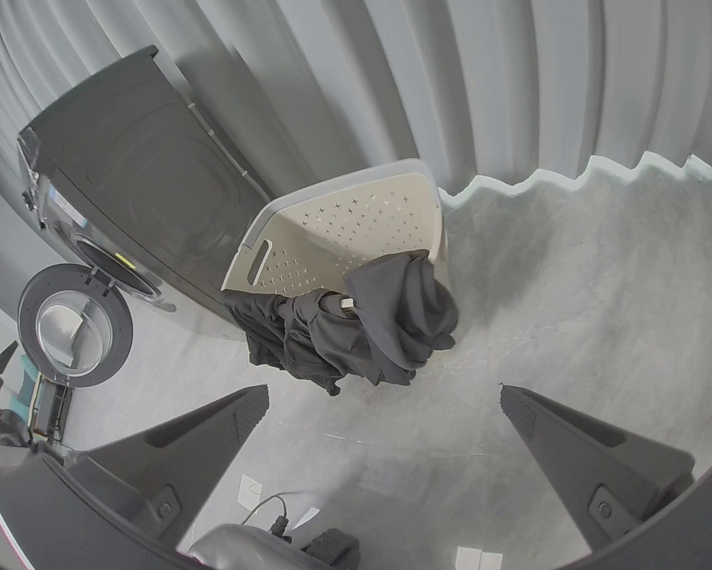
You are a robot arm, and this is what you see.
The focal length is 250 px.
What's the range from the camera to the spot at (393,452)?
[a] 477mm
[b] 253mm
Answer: [a]
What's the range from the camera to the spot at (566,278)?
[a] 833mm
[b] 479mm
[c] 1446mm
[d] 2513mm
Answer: [b]
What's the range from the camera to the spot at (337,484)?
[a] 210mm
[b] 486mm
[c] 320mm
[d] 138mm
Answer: [b]
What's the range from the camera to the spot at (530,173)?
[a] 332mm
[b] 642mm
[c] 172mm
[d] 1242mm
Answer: [b]
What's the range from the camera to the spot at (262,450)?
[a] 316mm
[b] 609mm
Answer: [b]
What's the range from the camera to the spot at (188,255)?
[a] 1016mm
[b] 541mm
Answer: [b]
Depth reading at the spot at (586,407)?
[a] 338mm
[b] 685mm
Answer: [a]
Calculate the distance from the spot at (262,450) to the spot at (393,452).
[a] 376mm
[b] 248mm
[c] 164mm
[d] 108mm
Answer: [a]
